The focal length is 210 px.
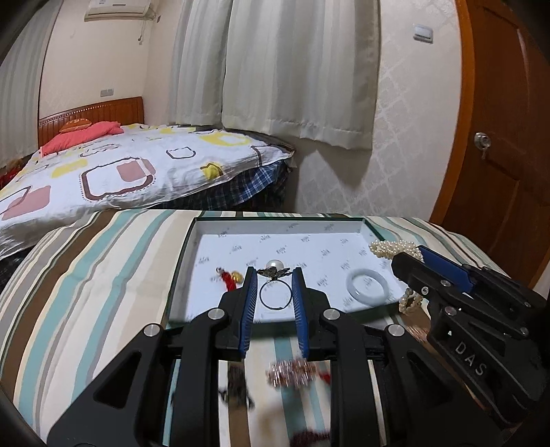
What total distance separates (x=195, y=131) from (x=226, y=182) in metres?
0.66

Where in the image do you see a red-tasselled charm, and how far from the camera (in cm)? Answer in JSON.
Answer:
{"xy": [229, 276], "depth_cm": 27.0}

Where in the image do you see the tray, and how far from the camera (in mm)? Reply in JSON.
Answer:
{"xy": [206, 226], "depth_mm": 359}

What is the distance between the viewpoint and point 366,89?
653 mm

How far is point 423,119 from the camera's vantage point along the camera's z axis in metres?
0.60

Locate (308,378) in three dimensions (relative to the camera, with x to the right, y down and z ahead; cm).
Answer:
(3.3, 15.3, 16.3)

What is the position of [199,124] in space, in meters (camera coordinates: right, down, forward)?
(-0.476, -0.613, 1.176)

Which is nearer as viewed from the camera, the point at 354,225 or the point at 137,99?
the point at 354,225

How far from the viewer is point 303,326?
0.07 meters

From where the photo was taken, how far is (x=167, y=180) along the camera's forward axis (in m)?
0.60

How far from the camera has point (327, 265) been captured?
32.5 centimetres

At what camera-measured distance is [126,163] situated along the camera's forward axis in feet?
1.91

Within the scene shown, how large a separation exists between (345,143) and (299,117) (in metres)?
0.27

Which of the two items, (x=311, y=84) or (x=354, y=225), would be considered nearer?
(x=354, y=225)

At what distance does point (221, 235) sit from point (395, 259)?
0.30m

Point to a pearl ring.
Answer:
[274, 287]

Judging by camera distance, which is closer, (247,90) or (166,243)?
(166,243)

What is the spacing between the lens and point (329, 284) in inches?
11.31

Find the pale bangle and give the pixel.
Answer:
(365, 287)

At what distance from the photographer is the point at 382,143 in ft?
2.47

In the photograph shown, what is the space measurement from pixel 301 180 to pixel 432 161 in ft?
2.11
